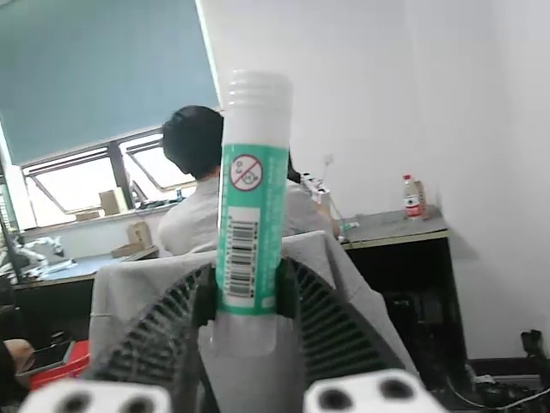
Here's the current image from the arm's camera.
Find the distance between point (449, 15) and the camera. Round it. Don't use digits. one hundred fifty-five centimetres
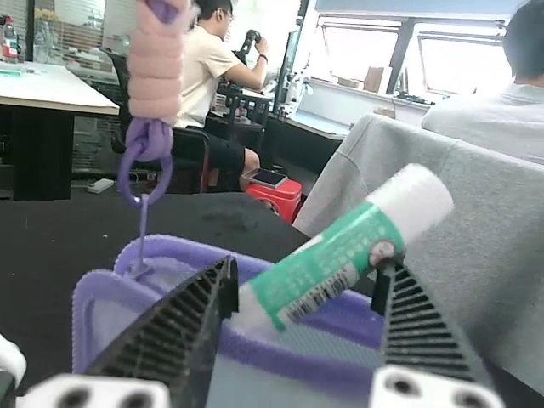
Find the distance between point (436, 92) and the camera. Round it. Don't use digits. two hundred fifty-six centimetres
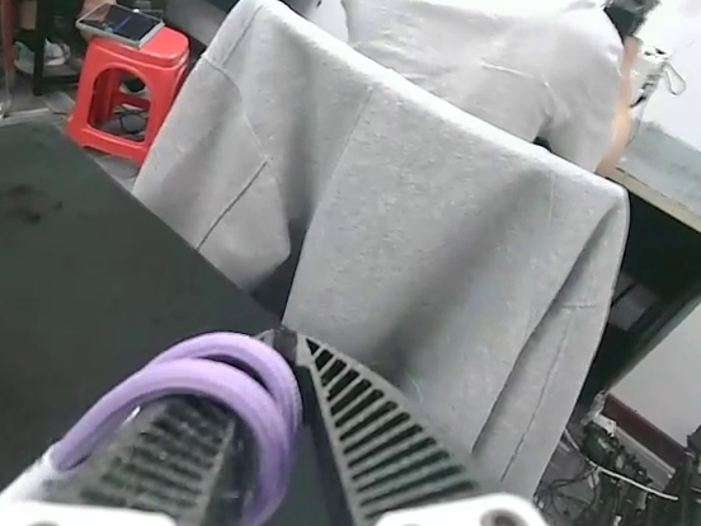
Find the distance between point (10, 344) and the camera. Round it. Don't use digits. forty-six centimetres
